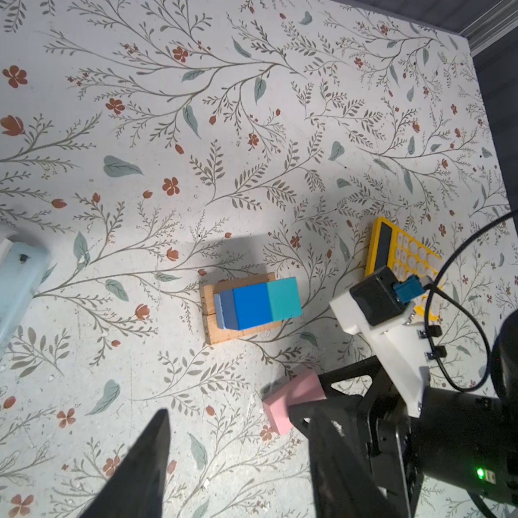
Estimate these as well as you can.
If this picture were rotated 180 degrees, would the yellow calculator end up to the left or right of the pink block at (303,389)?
Left
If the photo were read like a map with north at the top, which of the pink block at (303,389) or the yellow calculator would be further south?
The pink block
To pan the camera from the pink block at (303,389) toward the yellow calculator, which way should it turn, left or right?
Right
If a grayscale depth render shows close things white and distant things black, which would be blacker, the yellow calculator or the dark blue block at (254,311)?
The yellow calculator
